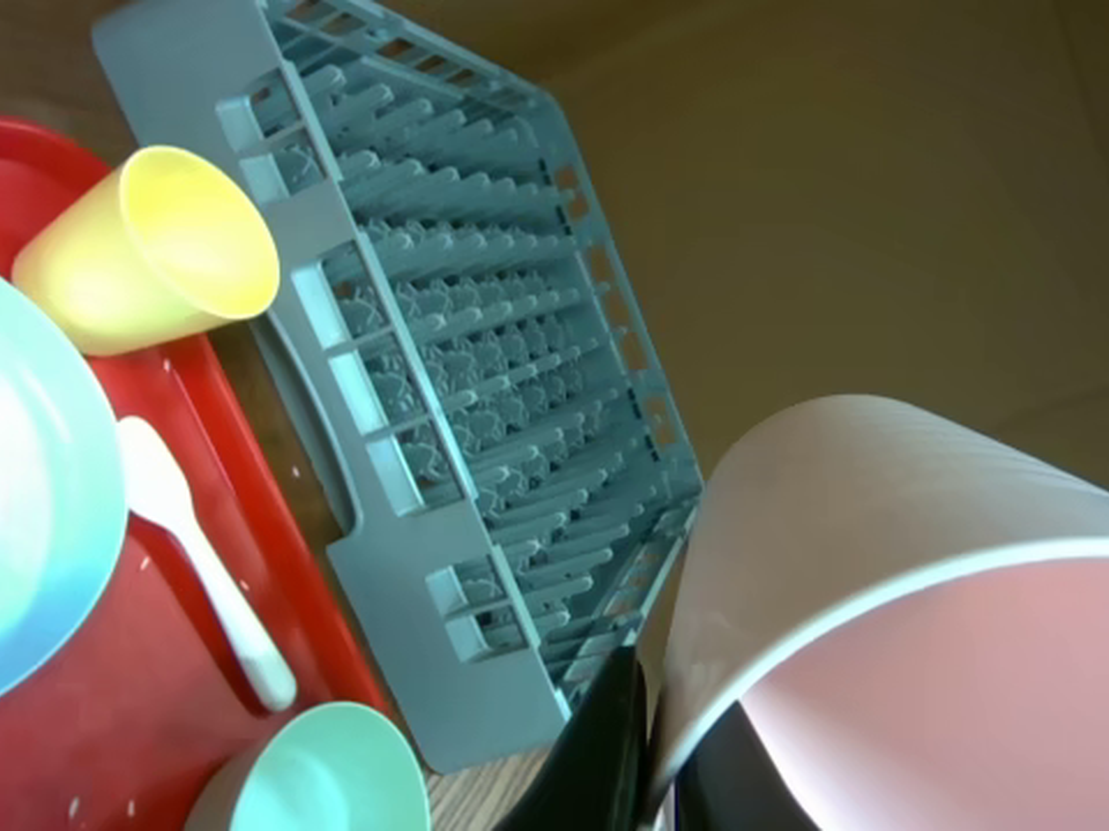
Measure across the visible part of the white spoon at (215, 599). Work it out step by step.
Physical span ≈ 15.3 cm
Edge pixels: (119, 423), (275, 709)
Span in pixels = √((275 - 119)² + (709 - 423)²) = 326 px
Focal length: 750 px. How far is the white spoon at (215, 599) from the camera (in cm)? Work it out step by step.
Distance from the camera = focal length · physical span / span in pixels = 750 · 15.3 / 326 = 35.2 cm
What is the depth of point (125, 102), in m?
0.400
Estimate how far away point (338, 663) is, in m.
0.408
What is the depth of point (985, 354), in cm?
95.5
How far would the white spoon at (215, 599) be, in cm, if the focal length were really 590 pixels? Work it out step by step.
Distance from the camera = focal length · physical span / span in pixels = 590 · 15.3 / 326 = 27.7 cm
